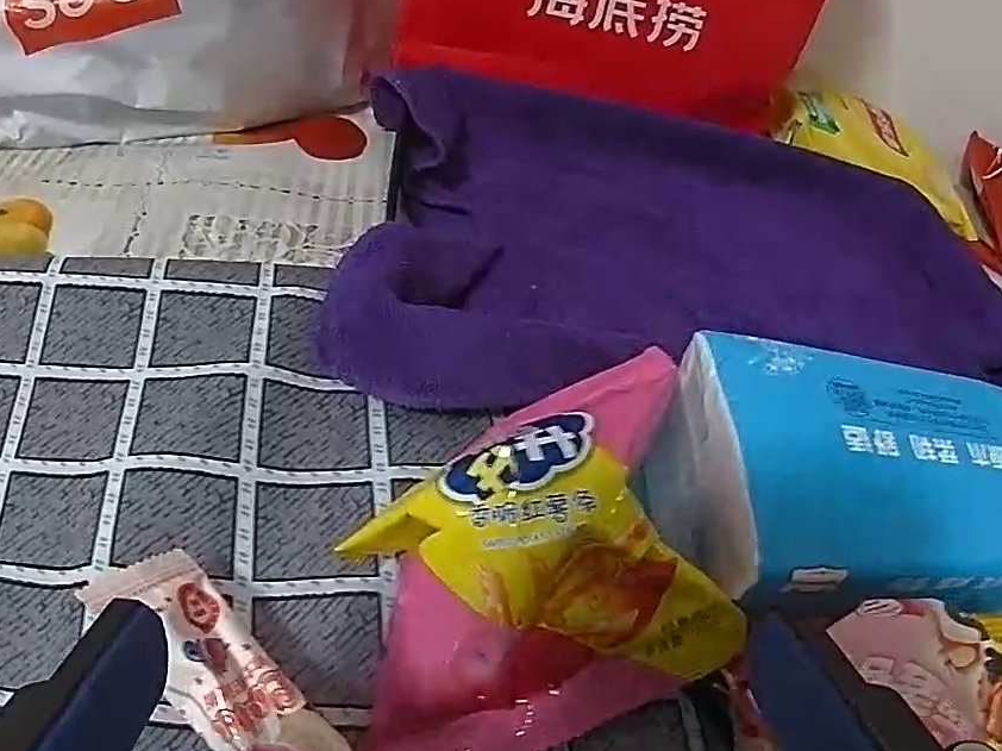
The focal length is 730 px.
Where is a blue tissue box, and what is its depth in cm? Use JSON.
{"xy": [800, 475], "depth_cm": 18.4}
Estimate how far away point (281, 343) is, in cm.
25.4
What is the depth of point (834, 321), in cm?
32.7
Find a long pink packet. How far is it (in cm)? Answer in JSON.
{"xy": [469, 695], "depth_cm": 17.0}
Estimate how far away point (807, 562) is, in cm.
16.9
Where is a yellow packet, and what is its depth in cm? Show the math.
Pixel: (534, 529)
Opposite edges: (526, 629), (604, 446)
Apparent size = √((604 - 526)² + (629 - 446)²) = 199 px
True size ≈ 4.6 cm
Distance from the camera = focal length · true size / apparent size = 730 · 4.6 / 199 = 16.9 cm
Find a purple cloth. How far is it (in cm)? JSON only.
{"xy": [568, 232], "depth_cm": 33.6}
